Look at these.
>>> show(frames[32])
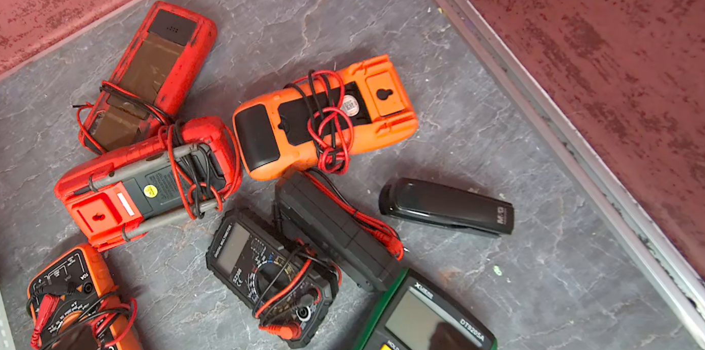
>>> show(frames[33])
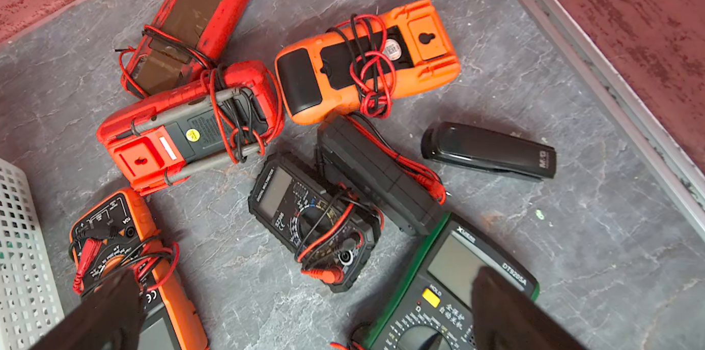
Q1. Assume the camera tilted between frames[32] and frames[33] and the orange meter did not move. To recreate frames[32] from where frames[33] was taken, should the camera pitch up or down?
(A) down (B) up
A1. (B) up

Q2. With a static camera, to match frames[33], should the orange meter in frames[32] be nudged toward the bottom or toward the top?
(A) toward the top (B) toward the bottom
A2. (A) toward the top

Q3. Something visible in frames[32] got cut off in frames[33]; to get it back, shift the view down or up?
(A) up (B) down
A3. (A) up

